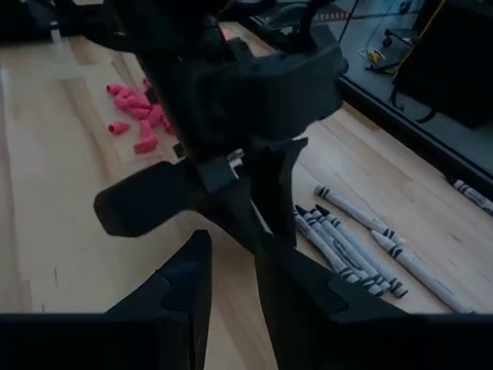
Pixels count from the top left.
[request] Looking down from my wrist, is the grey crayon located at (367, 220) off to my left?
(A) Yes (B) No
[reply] B
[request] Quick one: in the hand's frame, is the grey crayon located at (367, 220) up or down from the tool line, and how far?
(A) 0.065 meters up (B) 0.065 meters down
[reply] B
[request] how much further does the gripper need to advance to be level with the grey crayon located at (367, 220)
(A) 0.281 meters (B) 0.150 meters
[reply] B
